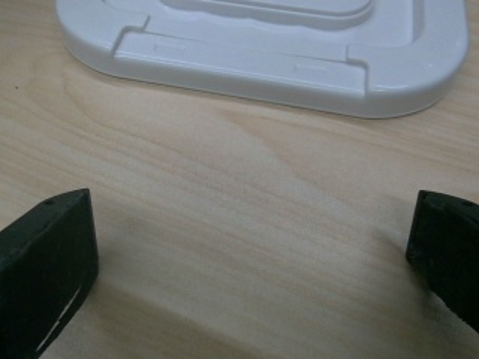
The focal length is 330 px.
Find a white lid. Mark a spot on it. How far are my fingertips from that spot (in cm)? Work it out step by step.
Where the fingertips would meet: pixel (248, 198), depth ≈ 11.2 cm
White lid: pixel (357, 57), depth ≈ 11.8 cm
Ahead = object depth - fingertip depth = 11.8 - 11.2 = 0.6 cm
Right of the fingertips ≈ 4.0 cm
Down from the fingertips ≈ -5.1 cm
Distance = √(ahead² + right² + down²) = √(0.6² + 4.0² + (-5.1)²) = 6.5 cm
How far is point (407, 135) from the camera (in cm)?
11.7
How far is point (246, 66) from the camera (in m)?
0.119
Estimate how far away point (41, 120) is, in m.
0.121
